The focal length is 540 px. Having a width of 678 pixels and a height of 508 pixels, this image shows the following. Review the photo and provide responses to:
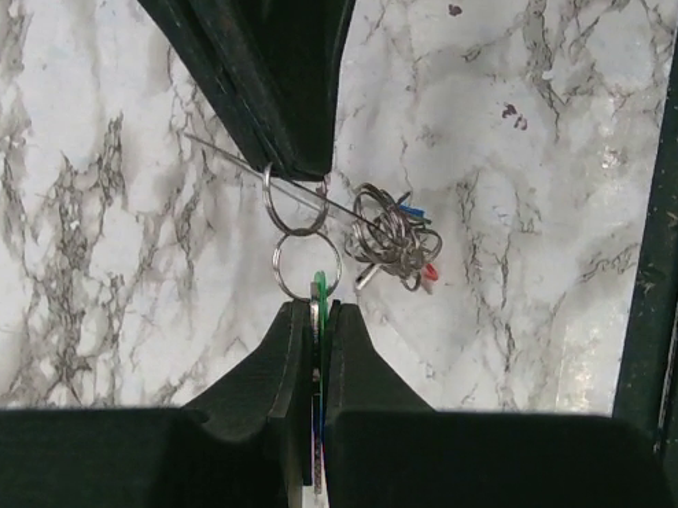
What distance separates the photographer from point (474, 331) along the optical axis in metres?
0.35

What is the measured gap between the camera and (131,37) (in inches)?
16.19

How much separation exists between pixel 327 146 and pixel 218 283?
272 mm

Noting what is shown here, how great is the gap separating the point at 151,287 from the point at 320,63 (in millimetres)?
308

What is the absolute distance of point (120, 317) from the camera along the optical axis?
404mm

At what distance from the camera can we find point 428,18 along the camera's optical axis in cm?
36.2

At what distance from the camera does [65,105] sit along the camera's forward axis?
0.42 m

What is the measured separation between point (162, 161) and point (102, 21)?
126 mm

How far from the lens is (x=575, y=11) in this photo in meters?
0.34

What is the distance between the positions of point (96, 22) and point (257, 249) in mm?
224

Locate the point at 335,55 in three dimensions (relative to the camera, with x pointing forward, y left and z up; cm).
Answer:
(13.2, 0.1, 4.9)

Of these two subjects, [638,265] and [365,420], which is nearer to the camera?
[365,420]

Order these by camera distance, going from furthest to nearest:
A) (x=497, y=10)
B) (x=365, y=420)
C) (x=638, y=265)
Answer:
(x=497, y=10)
(x=638, y=265)
(x=365, y=420)

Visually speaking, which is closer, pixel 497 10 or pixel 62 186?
pixel 497 10

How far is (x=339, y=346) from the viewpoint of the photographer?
0.11m

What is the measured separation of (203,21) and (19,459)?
9.9 cm

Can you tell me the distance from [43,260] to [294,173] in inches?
14.36

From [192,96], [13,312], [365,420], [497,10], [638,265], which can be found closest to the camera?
[365,420]

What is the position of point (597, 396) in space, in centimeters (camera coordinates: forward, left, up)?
(33.1, -16.1, -8.8)

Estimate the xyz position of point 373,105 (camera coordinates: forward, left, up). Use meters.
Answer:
(0.368, -0.024, 0.102)

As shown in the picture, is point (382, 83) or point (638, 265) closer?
point (638, 265)

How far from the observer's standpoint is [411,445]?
3.3 cm

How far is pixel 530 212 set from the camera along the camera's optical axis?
1.127ft
